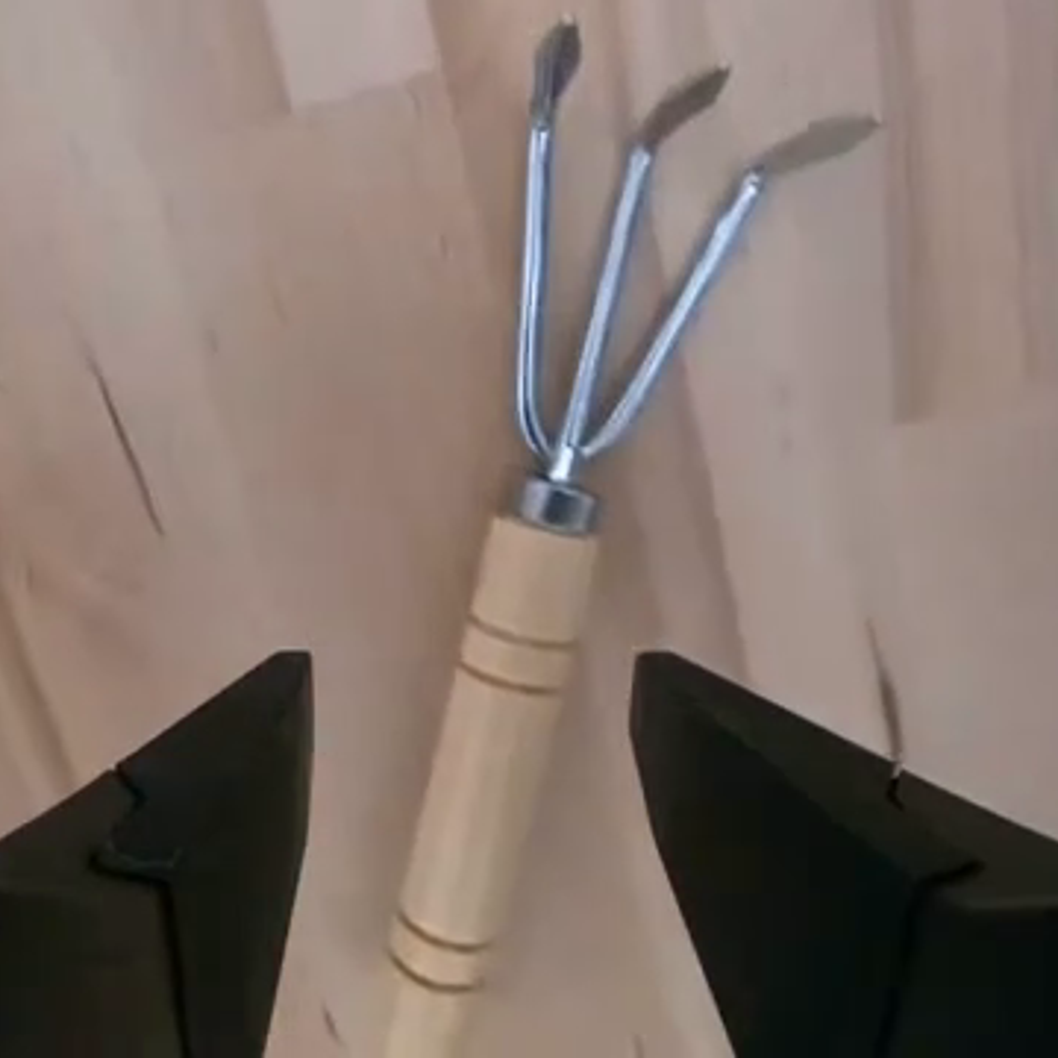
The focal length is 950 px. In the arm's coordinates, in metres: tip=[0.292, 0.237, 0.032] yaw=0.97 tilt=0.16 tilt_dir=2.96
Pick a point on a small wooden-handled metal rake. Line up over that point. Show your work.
Small wooden-handled metal rake: pixel (539, 548)
Where the gripper would land: (476, 618)
Gap right in the image ≈ 0.009 m
Gap up in the image ≈ 0.012 m
Image right, in the arm's axes = (cos(yaw), sin(yaw)) = (cos(0.97), sin(0.97)) = (0.565, 0.825)
Image up, in the arm's axes = (-sin(yaw), cos(yaw)) = (-0.825, 0.565)
Move = gap right × image right + gap up × image up = 0.009 × (0.565, 0.825) + 0.012 × (-0.825, 0.565) = (-0.005, 0.014) m
New position = tip + move = (0.292, 0.237) + (-0.005, 0.014) = (0.287, 0.251) m
Length of the move = √((-0.005)² + 0.014²) = 0.015 m
Lined up before moving (within 0.02 m)? 0.015 < 0.02, so yes
